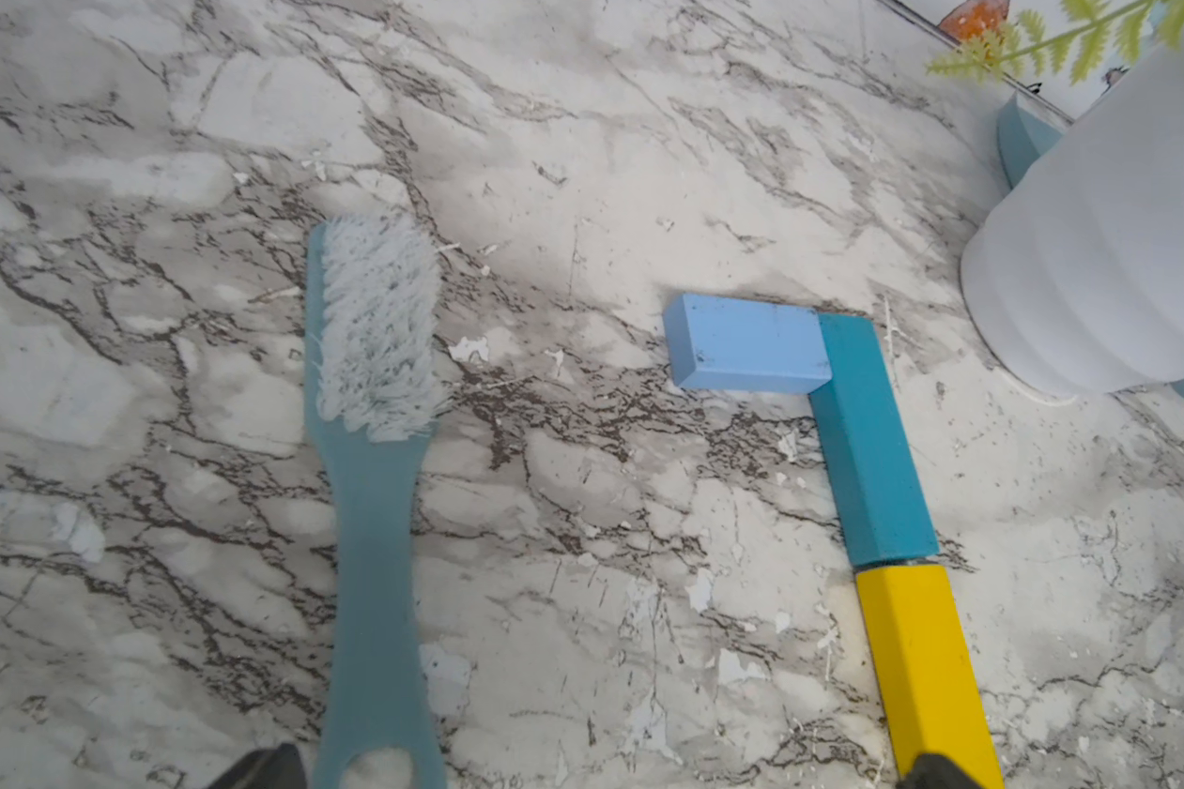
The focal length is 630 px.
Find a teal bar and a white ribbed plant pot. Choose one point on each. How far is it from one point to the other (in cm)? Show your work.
Teal bar: at (879, 499), depth ≈ 22.4 cm
White ribbed plant pot: at (1155, 261), depth ≈ 23.2 cm
Offset in the image plane ≈ 13.3 cm
Depth offset = 23.2 - 22.4 = 0.8 cm
Total distance = √(offset in the image plane² + depth offset²) = √(13.3² + 0.8²) = 13.3 cm
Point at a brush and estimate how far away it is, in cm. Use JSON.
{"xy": [372, 257], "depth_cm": 18.3}
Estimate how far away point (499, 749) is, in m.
0.165
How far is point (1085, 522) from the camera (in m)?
0.288
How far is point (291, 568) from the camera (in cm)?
16.1
